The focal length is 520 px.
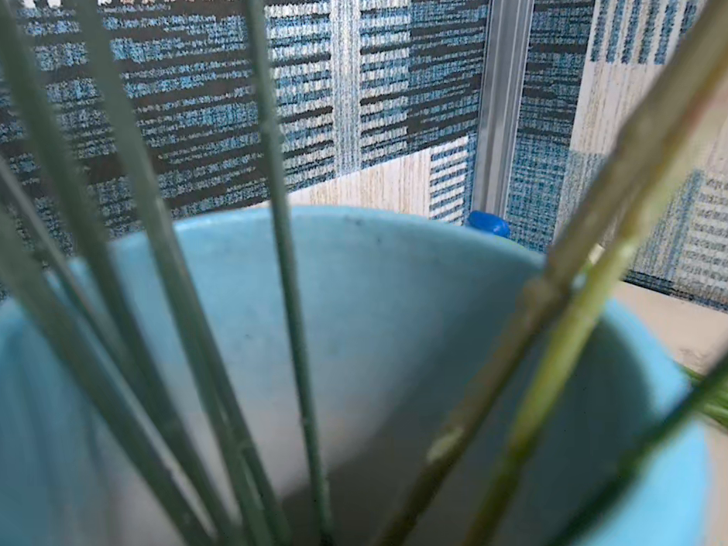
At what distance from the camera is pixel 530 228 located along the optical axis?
680mm

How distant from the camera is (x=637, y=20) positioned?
0.542m

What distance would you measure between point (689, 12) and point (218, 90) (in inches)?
16.74

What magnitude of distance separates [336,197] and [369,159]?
0.169ft

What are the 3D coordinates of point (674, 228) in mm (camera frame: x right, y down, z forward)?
(315, -40, 571)

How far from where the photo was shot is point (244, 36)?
397 millimetres

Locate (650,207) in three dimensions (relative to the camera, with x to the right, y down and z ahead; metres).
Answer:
(0.026, -0.005, 0.051)

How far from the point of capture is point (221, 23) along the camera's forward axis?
0.382 metres

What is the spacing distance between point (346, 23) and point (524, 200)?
320mm

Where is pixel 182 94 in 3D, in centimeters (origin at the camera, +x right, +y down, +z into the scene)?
(-13.1, -11.8, 37.2)

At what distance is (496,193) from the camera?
678 mm

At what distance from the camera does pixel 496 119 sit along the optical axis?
641mm

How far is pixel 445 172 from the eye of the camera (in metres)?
0.633

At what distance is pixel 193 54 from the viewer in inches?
14.60

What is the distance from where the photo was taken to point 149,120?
359mm
